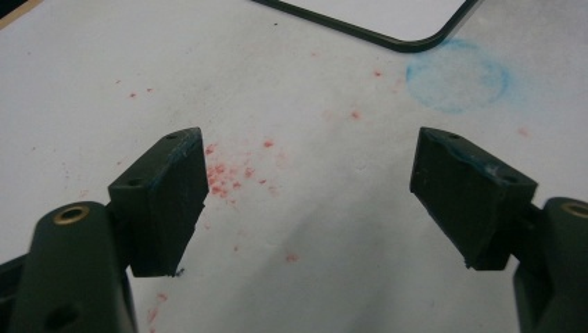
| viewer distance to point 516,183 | 67 mm |
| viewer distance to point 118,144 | 177 mm |
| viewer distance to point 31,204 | 169 mm |
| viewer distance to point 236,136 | 159 mm |
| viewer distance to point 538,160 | 117 mm |
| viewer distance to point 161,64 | 208 mm |
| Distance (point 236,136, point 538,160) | 134 mm |
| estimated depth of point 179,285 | 126 mm |
